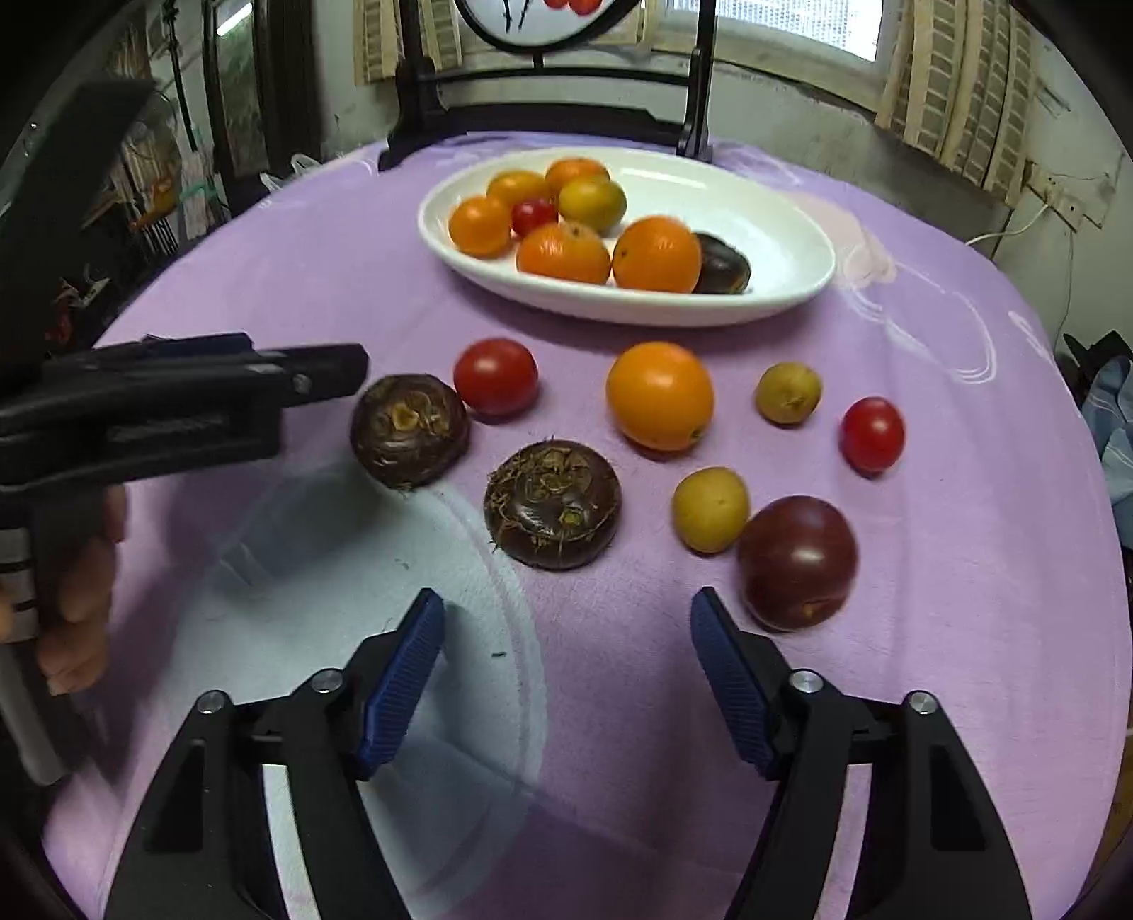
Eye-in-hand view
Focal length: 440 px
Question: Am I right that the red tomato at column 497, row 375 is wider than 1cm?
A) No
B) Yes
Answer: B)

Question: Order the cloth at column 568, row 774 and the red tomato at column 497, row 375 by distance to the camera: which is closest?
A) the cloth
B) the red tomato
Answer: A)

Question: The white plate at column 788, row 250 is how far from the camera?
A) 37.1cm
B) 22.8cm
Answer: B)

